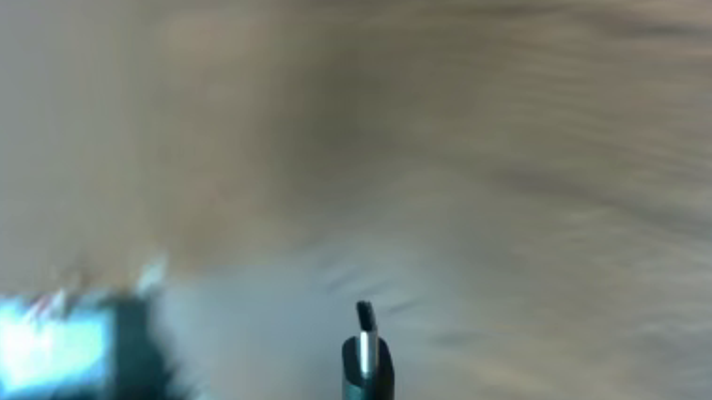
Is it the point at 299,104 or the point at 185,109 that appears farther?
the point at 185,109

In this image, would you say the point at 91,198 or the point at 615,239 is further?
the point at 91,198

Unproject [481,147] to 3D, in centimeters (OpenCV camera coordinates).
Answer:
(5.9, -2.4, 28.3)

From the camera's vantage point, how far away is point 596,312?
231mm

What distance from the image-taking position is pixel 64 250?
2.583 feet

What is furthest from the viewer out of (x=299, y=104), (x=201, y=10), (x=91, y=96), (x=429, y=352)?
(x=91, y=96)

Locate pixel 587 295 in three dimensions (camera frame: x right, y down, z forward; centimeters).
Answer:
(9.1, 3.8, 23.4)

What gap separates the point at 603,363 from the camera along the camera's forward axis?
0.748 feet

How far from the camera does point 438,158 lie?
31.0 cm

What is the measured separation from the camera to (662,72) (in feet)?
0.678

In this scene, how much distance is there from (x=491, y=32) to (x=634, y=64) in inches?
3.01

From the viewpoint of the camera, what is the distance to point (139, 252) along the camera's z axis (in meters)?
0.832

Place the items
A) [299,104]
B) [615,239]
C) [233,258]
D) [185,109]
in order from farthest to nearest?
1. [185,109]
2. [233,258]
3. [299,104]
4. [615,239]

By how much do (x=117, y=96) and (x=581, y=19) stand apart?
0.682m

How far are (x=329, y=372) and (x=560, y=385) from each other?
204 millimetres

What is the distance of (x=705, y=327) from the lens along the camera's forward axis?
0.637 feet

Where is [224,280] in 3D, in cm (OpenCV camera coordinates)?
(-12.5, 7.8, 58.9)

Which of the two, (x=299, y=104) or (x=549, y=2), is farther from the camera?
(x=299, y=104)

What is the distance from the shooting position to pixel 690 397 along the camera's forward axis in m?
0.199

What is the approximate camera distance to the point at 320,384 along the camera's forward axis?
0.429 meters

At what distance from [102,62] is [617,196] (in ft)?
2.333

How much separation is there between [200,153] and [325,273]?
27.7 centimetres

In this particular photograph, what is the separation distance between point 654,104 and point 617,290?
6.9 centimetres
